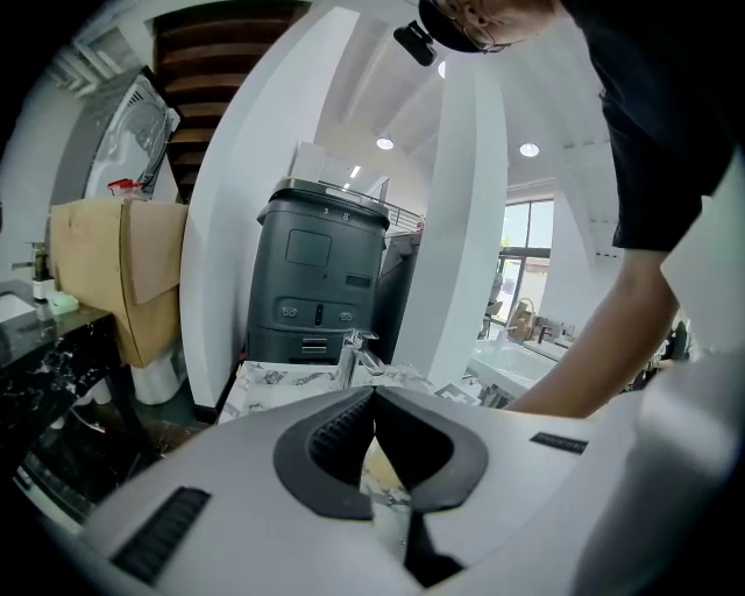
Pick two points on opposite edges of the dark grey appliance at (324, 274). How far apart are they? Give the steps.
Actual span: about 50.3 cm
Endpoints: (255, 268), (376, 280)
Span in the image = sqrt((376 - 255)^2 + (280 - 268)^2) = 122 px
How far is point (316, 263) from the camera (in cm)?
63.8
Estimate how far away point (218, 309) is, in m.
0.57
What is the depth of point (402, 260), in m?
1.03
